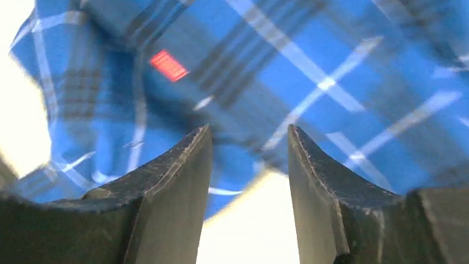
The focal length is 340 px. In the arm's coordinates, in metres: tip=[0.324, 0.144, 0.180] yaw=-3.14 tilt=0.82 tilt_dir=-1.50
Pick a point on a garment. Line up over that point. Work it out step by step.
Garment: at (360, 22)
Spot straight below the gripper: (265, 107)
Error right in the picture ≈ 0.070 m
Error up in the picture ≈ 0.064 m
Picture right, in the arm's axes = (cos(yaw), sin(yaw)) = (cos(-3.14), sin(-3.14)) = (-1.000, -0.002)
Picture up, in the arm's axes = (-sin(yaw), cos(yaw)) = (0.002, -1.000)
Move = error right · picture right + error up · picture up = 0.070 · (-1.000, -0.002) + 0.064 · (0.002, -1.000) = (-0.070, -0.064) m
Target = tip + move = (0.324, 0.144) + (-0.070, -0.064) = (0.254, 0.080) m
Length of the move = √((-0.070)² + (-0.064)²) = 0.095 m
Lined up before the move (within 0.02 m)? 0.095 ≥ 0.02, so no
